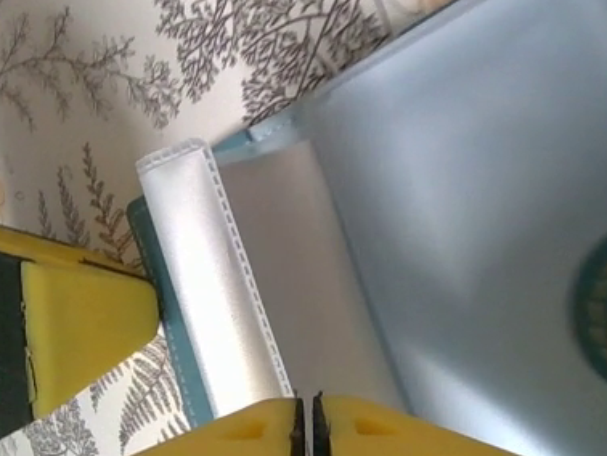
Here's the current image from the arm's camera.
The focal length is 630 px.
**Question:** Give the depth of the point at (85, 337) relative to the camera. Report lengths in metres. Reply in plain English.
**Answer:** In this image, the depth of the point at (85, 337) is roughly 0.150 metres.

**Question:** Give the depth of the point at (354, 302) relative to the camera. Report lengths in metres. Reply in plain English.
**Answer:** In this image, the depth of the point at (354, 302) is roughly 0.124 metres.

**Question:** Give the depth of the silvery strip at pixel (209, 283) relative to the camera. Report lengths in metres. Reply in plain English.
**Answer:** In this image, the depth of the silvery strip at pixel (209, 283) is roughly 0.126 metres.

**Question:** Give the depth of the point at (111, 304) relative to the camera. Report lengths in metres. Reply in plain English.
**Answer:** In this image, the depth of the point at (111, 304) is roughly 0.156 metres.

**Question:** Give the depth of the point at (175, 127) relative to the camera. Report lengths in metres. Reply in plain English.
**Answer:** In this image, the depth of the point at (175, 127) is roughly 0.159 metres.

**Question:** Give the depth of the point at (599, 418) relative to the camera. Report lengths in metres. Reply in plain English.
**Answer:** In this image, the depth of the point at (599, 418) is roughly 0.097 metres.

